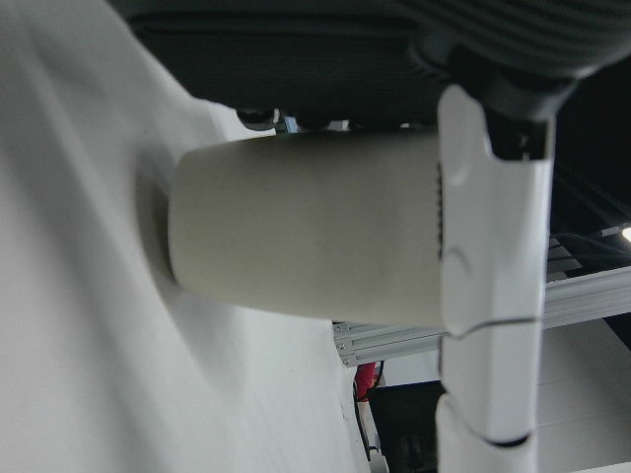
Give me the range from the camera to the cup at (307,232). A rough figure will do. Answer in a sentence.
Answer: The cup at (307,232) sits 12 cm from the camera.
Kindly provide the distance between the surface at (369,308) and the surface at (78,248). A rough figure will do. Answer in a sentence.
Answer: The real-world distance between the surface at (369,308) and the surface at (78,248) is approximately 8 cm.
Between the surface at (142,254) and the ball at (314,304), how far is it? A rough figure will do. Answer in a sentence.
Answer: I can't answer that: there isn't a ball in the photo.
